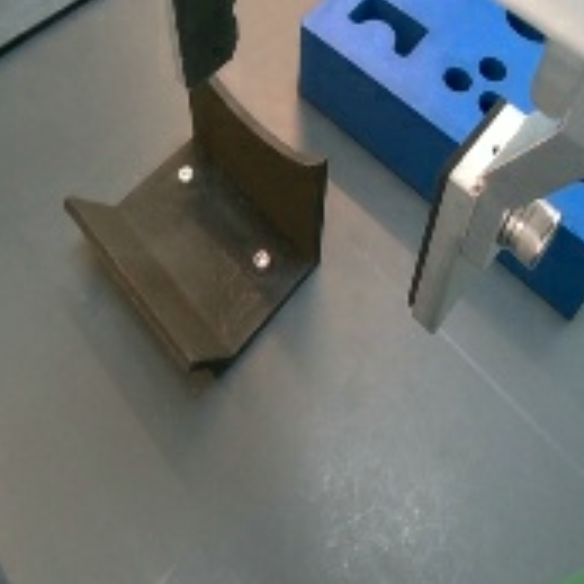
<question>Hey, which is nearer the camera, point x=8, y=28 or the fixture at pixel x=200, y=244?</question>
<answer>fixture at pixel x=200, y=244</answer>
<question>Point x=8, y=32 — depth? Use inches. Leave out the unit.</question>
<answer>16.6</answer>
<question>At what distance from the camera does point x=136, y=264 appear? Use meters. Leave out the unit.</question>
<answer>0.314</answer>
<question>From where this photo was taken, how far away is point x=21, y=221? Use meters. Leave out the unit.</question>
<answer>0.356</answer>
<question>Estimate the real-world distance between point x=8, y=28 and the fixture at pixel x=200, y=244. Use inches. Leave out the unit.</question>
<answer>9.3</answer>
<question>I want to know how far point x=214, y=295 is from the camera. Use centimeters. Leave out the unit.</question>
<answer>32.7</answer>
